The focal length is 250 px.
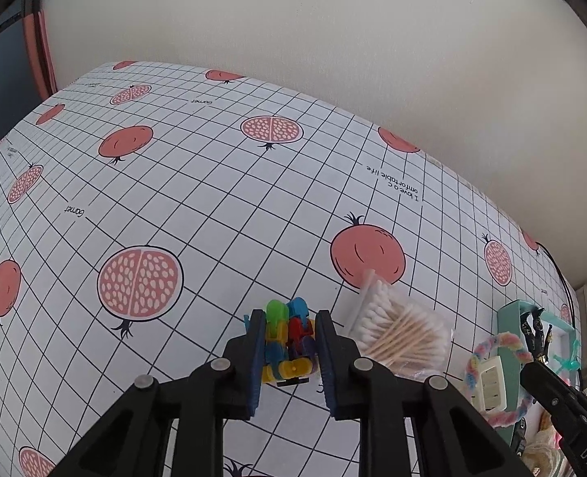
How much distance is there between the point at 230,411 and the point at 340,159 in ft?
0.843

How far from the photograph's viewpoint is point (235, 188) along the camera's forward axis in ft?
0.710

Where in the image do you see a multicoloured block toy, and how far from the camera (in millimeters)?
(289, 340), 119 millimeters

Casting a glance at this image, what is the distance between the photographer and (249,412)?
62mm

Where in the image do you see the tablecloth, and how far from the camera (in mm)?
(208, 202), 203 mm

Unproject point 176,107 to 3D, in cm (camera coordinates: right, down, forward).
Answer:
(-15.5, -17.8, 27.7)

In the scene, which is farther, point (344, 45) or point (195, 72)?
point (195, 72)

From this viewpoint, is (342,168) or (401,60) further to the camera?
(401,60)

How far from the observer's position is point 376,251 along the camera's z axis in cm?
20.8

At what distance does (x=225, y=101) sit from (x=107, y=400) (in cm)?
35.4

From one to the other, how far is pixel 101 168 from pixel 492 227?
0.494m

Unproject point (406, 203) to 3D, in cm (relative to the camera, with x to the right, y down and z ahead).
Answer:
(12.2, -3.9, 25.0)

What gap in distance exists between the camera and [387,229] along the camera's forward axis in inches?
8.84

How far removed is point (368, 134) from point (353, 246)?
0.186m

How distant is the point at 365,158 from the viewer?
0.908 ft

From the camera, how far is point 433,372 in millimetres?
132

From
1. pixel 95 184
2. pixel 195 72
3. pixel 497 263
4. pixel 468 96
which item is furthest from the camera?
pixel 195 72

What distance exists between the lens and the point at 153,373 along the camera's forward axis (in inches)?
4.95

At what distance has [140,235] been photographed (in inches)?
6.89
